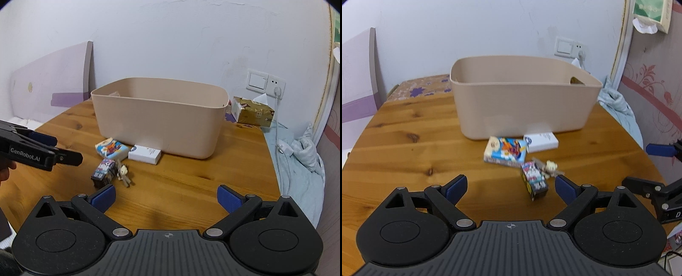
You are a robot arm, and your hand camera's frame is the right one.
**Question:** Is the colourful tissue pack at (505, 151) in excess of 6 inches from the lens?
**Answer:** Yep

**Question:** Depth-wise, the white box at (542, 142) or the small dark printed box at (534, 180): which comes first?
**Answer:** small dark printed box

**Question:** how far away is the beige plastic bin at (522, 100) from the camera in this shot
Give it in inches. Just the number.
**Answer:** 9.2

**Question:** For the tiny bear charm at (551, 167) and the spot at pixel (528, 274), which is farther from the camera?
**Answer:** tiny bear charm at (551, 167)

